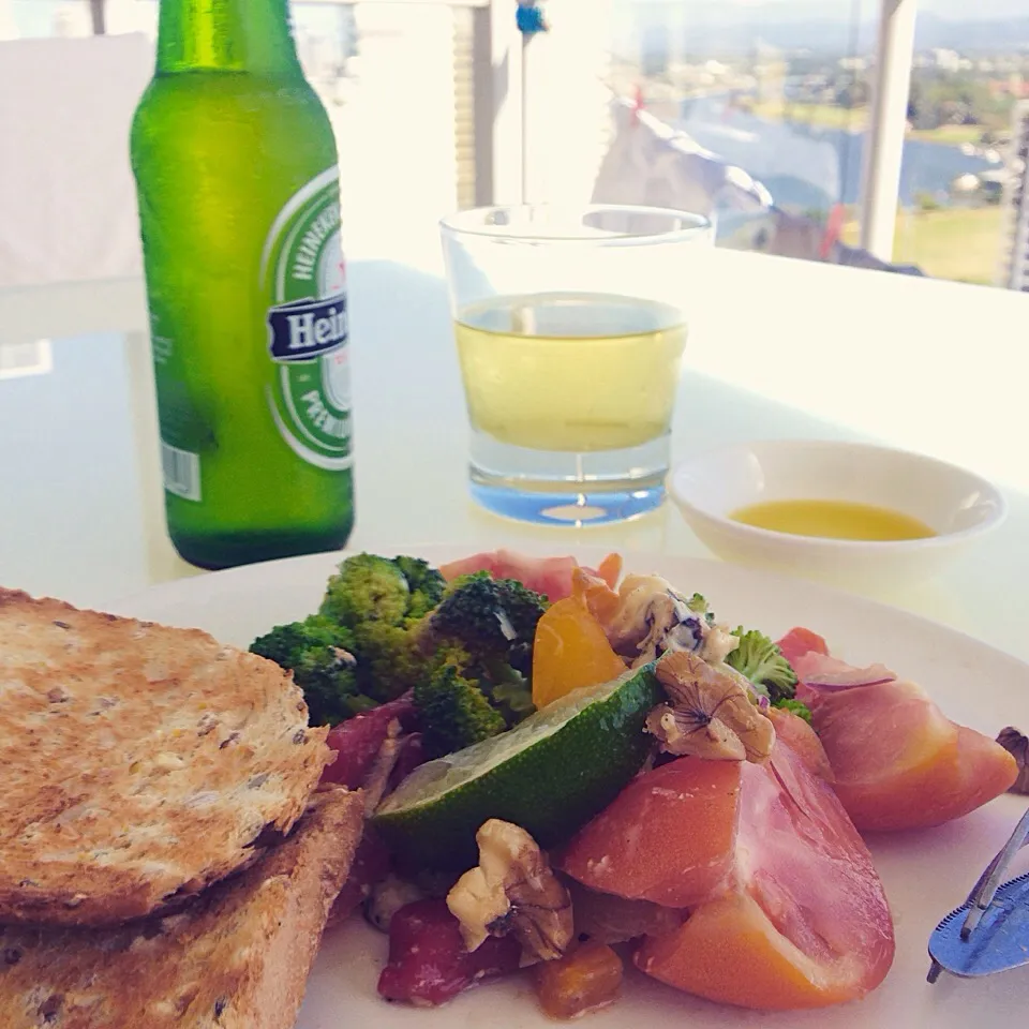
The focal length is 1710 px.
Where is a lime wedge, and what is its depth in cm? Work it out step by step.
Pixel: (526, 774)
Endpoints: (387, 843), (661, 697)
Apparent size = √((661 - 387)² + (843 - 697)²) = 310 px
True size ≈ 5.9 cm
Distance = focal length · true size / apparent size = 1710 · 5.9 / 310 = 32.5 cm
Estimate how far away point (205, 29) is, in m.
0.466
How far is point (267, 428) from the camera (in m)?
0.471
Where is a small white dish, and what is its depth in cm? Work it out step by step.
Pixel: (835, 481)
Endpoints: (671, 494), (1002, 520)
Apparent size = √((1002 - 671)² + (520 - 494)²) = 332 px
True size ≈ 9.8 cm
Distance = focal length · true size / apparent size = 1710 · 9.8 / 332 = 50.5 cm
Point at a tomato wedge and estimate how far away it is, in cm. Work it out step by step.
Pixel: (744, 882)
Endpoints: (612, 805), (889, 966)
Apparent size = √((889 - 612)² + (966 - 805)²) = 320 px
True size ≈ 6.0 cm
Distance = focal length · true size / apparent size = 1710 · 6.0 / 320 = 32.1 cm
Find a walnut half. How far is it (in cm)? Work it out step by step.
Pixel: (512, 895)
Endpoints: (476, 833), (553, 959)
Apparent size = √((553 - 476)² + (959 - 833)²) = 148 px
True size ≈ 2.8 cm
Distance = focal length · true size / apparent size = 1710 · 2.8 / 148 = 32.4 cm
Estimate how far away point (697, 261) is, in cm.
51.7
